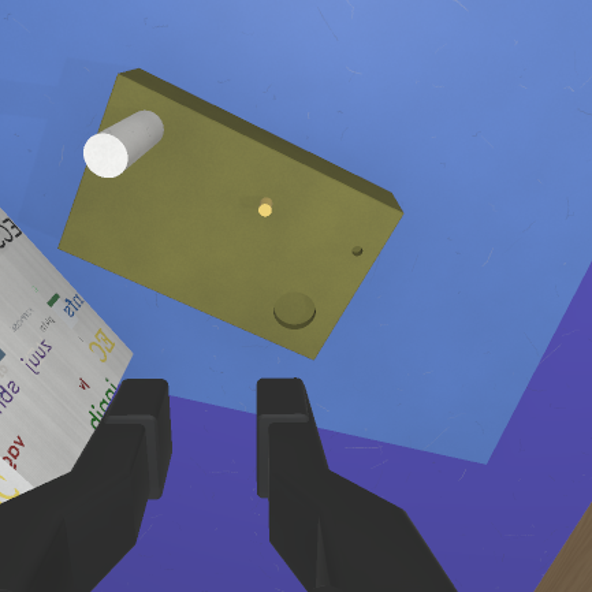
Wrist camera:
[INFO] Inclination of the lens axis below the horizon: 63°
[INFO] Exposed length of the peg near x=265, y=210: 0.8 centimeters
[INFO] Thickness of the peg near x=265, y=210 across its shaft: 0.5 centimeters
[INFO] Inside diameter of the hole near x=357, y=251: 0.4 centimeters
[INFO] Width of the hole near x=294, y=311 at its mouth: 1.7 centimeters
